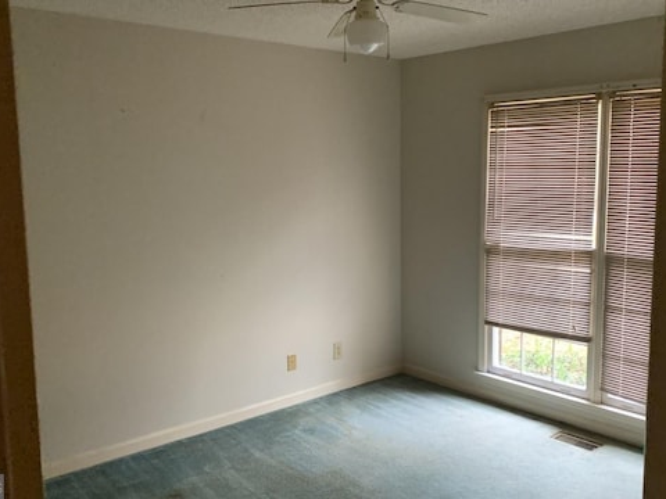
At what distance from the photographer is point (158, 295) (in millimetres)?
3783

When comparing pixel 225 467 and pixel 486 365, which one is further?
pixel 486 365

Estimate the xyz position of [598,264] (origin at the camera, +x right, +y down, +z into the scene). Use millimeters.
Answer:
(1611, 88, 3652)

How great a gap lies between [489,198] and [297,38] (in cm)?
166

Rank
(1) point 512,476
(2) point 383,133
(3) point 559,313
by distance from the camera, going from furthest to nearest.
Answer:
(2) point 383,133 → (3) point 559,313 → (1) point 512,476

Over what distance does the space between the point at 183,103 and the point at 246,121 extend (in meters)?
0.42

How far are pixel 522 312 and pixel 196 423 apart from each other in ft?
7.40

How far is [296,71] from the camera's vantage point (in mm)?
4197

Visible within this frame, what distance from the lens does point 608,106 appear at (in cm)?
351

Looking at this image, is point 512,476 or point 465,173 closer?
point 512,476

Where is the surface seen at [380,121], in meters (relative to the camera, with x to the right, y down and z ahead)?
(0.37, -0.98, 4.71)

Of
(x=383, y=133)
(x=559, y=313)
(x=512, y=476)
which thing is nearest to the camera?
(x=512, y=476)

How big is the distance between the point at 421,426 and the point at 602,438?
1.11 meters

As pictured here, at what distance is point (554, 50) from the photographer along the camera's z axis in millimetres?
3756

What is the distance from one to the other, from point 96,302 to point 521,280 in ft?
8.71

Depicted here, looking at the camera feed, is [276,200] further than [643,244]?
Yes

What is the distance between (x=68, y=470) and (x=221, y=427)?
92 cm

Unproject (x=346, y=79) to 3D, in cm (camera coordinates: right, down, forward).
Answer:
(10, -123, 447)

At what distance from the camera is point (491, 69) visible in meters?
4.12

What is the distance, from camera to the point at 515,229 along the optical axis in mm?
4088

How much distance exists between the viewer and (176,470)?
348cm

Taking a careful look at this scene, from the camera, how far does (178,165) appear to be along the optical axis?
12.4 feet

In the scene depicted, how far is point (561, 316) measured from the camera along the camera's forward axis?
12.8ft
